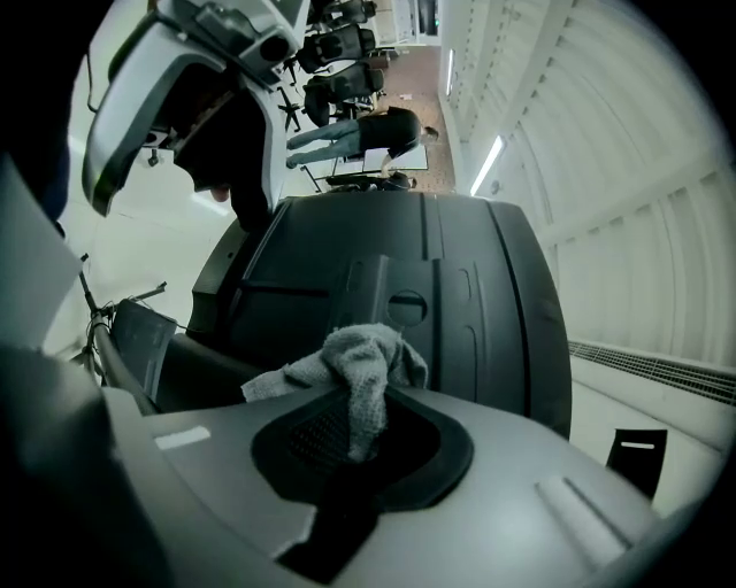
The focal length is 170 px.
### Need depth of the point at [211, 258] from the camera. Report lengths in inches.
Looking through the camera, the point at [211, 258] is about 11 inches away.

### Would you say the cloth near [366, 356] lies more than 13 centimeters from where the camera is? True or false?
false

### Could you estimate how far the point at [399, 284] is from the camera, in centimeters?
The range from the camera to the point at [399, 284] is 14 centimeters.

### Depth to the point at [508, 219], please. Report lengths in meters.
The distance from the camera to the point at [508, 219] is 0.29 meters.

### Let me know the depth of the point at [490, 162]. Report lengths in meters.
The point at [490, 162] appears at a camera distance of 1.62 meters.

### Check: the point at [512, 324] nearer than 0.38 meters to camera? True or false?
true

